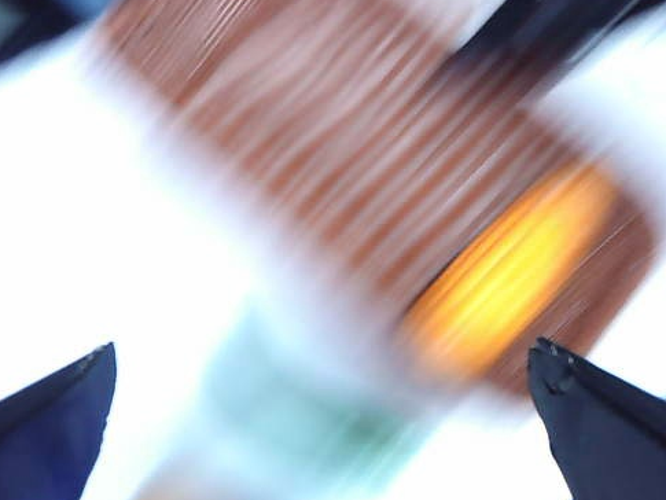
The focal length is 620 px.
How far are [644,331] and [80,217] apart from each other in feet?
1.42

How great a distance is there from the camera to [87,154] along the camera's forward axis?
543 mm

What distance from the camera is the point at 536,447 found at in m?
0.09

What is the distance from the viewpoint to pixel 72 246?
1.625 ft

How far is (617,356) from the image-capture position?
410 millimetres

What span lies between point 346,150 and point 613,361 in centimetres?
22.1

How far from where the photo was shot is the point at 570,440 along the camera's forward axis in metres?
0.09

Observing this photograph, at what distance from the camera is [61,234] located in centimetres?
50.1

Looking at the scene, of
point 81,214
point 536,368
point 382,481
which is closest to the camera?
point 536,368

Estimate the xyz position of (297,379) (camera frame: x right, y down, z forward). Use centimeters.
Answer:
(-2.5, 9.0, 43.5)

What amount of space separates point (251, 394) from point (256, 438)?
30 mm

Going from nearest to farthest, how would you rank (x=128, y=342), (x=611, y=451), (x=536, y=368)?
(x=611, y=451) → (x=536, y=368) → (x=128, y=342)

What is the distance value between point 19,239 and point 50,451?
18.12 inches

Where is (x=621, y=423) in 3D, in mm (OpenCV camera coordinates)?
(41, 25, 90)

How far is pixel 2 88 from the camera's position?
57.3 cm

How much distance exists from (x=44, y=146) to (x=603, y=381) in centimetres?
54.8

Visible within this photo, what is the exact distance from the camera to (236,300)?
46.8 centimetres

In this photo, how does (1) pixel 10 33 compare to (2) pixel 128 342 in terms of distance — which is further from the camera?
(1) pixel 10 33

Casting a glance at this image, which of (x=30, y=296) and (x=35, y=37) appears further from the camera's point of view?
(x=35, y=37)

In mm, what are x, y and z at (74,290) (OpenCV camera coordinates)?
(-197, 31, 475)

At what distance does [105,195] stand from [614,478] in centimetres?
50.2

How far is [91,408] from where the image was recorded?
0.10 meters

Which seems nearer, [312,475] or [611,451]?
[611,451]
